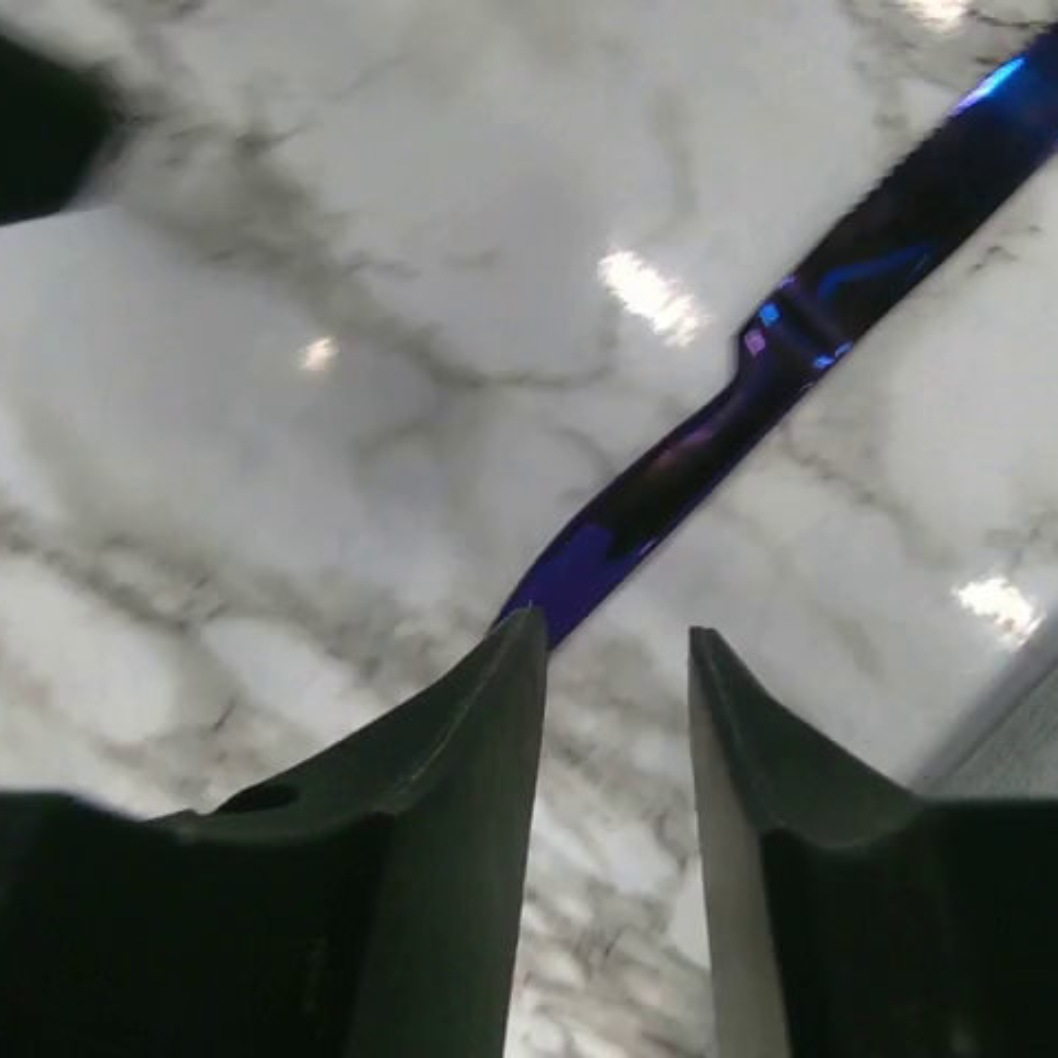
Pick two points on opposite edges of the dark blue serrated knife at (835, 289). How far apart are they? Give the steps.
Physical size ≈ 1.9 cm
Opposite edges: (805, 258), (872, 327)
Size in the image = √((872 − 805)² + (327 − 258)²) = 96 px
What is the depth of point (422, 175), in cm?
18.2
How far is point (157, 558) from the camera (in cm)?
22.3
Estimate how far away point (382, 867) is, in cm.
6.7
